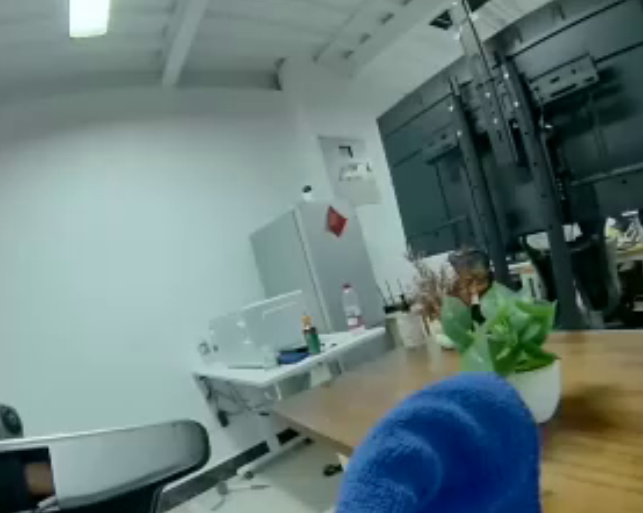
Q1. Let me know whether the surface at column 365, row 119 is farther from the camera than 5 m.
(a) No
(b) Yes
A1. (a) No

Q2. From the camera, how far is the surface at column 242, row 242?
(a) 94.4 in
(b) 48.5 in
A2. (a) 94.4 in

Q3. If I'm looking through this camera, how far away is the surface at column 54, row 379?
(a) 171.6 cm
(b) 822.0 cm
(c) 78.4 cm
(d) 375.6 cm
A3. (a) 171.6 cm

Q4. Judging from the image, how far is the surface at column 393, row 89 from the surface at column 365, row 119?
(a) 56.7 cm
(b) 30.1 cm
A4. (a) 56.7 cm

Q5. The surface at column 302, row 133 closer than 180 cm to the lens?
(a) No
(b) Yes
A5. (a) No

